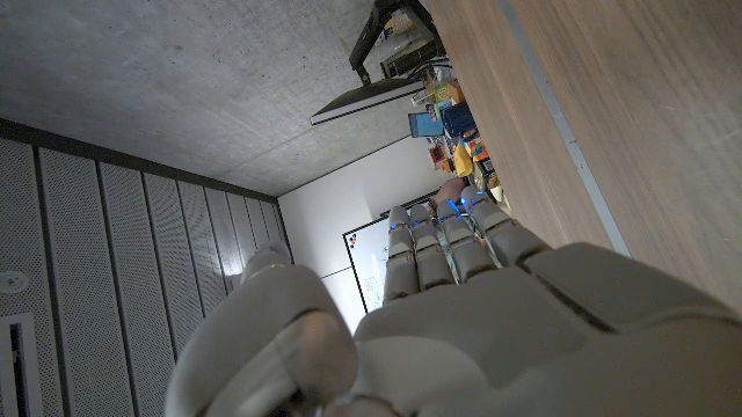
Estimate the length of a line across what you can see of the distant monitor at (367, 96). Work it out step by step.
Actual size ≈ 35.0 cm
Edge pixels: (315, 113), (419, 80)
Size in pixels = √((419 - 315)² + (113 - 80)²) = 109 px
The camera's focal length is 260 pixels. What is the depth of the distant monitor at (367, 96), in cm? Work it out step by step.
Distance = focal length × actual size / size in pixels = 260 × 35.0 / 109 = 83.5 cm
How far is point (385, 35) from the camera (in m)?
1.191
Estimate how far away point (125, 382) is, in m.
1.097
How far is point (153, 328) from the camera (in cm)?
126.7
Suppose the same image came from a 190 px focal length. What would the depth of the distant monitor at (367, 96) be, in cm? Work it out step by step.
Distance = focal length × actual size / size in pixels = 190 × 35.0 / 109 = 61.0 cm
